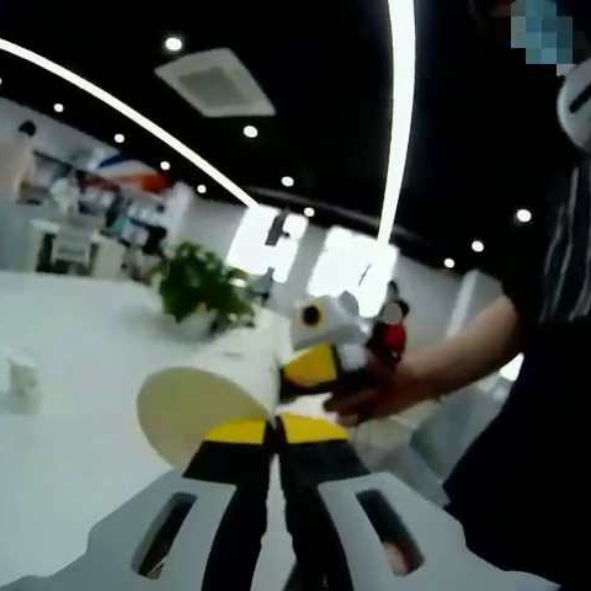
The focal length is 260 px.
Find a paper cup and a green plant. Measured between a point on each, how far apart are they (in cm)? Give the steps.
Paper cup: pixel (228, 384), depth ≈ 9.8 cm
Green plant: pixel (197, 280), depth ≈ 75.9 cm
Gap in the image plane ≈ 21.8 cm
Depth gap = 75.9 − 9.8 = 66.1 cm
Distance = √(gap in the image plane² + depth gap²) = √(21.8² + 66.1²) = 69.6 cm
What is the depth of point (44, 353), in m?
0.387
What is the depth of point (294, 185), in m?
4.604
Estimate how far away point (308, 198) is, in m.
4.898
